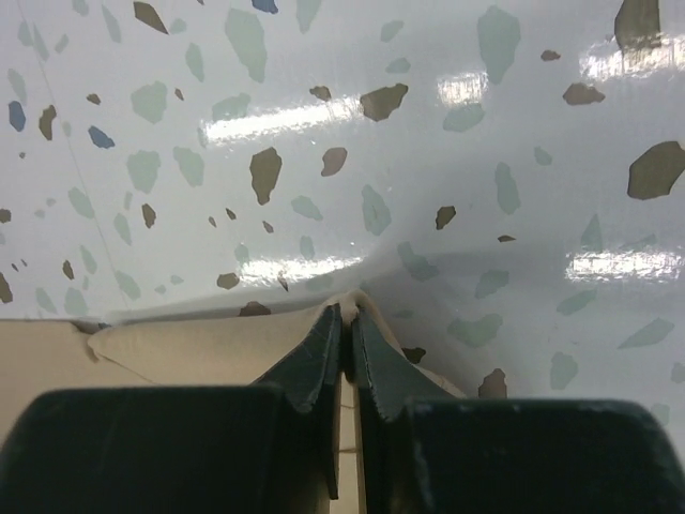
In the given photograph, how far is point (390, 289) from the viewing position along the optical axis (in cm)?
17.8

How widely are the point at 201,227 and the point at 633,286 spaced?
0.180m

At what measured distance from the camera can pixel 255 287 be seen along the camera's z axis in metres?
0.203

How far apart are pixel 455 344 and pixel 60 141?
0.218 m

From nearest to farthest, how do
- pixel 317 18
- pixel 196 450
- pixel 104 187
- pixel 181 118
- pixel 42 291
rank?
pixel 196 450 < pixel 317 18 < pixel 181 118 < pixel 104 187 < pixel 42 291

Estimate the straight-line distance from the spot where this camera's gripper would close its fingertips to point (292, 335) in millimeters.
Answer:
56

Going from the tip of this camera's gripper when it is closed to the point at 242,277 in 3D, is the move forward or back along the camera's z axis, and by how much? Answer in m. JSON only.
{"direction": "forward", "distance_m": 0.054}

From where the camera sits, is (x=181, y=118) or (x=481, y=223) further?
(x=181, y=118)

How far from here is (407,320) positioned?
7.10 inches

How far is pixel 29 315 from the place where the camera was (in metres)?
0.281

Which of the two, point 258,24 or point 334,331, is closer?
point 334,331

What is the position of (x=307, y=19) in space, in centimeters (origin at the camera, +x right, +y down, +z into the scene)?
(-1.6, -8.7, 15.0)

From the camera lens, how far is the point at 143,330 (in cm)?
23.6

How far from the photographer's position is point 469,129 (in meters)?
0.144

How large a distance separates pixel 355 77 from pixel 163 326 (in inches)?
6.56

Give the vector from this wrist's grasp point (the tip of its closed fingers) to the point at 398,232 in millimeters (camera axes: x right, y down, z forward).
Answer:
(20, -30, 18)

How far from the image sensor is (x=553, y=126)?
0.135m

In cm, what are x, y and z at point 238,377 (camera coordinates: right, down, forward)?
(-5.9, 5.9, 22.0)

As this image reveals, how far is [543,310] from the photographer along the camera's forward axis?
0.158m

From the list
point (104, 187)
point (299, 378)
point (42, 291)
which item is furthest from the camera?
point (42, 291)

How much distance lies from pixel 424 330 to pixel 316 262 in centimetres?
5.5

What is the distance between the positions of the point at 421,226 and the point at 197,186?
0.343ft

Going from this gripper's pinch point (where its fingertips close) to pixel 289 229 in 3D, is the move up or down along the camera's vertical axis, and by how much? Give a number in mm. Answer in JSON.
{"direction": "up", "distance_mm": 33}

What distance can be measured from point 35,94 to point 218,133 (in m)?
0.108

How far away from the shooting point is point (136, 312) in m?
0.241

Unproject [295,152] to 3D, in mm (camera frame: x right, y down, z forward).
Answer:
(-22, -45, 170)
